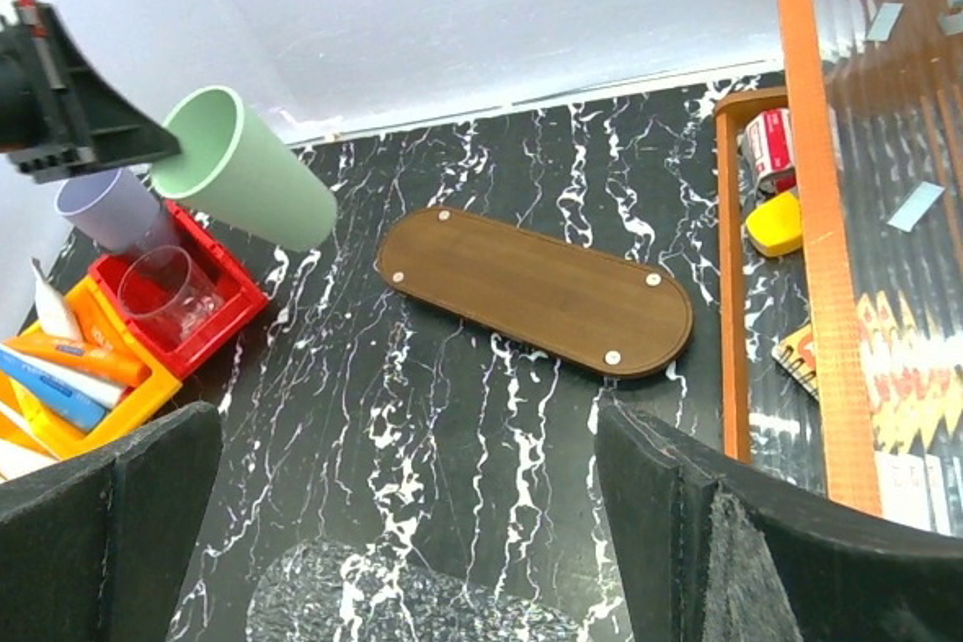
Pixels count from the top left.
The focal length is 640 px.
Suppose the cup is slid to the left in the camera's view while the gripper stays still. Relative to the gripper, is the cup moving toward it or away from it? Away from it
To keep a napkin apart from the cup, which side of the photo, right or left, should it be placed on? Right
